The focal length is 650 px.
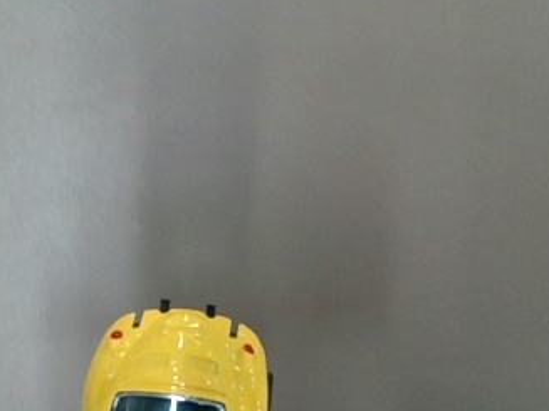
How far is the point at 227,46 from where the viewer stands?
0.274 metres

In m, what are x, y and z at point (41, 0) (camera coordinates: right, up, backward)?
(-0.094, 0.082, -0.259)

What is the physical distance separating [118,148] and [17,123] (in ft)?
0.136

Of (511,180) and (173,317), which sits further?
(511,180)

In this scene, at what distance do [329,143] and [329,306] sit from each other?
69 mm

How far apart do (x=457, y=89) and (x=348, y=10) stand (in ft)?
0.190

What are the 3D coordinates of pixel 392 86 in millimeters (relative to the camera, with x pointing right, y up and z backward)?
(49, 50, -288)

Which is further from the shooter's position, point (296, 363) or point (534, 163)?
point (534, 163)

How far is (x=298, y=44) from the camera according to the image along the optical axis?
0.280 m

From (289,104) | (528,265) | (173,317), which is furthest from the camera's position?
(528,265)

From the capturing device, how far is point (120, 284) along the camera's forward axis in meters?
0.262

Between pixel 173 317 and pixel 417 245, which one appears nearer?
pixel 173 317

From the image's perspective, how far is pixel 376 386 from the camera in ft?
0.931

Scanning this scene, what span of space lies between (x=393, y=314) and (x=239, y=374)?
14.9cm

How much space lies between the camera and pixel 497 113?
298 millimetres

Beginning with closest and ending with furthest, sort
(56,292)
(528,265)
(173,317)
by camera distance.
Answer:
(173,317) < (56,292) < (528,265)

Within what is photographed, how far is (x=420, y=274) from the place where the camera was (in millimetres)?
289

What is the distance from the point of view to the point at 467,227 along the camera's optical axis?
0.294 metres

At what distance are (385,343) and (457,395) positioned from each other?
0.041 metres

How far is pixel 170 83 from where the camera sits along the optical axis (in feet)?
0.882

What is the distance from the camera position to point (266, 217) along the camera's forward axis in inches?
10.85

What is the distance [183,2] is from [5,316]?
0.484 feet

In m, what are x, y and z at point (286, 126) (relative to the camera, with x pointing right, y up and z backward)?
(0.004, 0.032, -0.278)
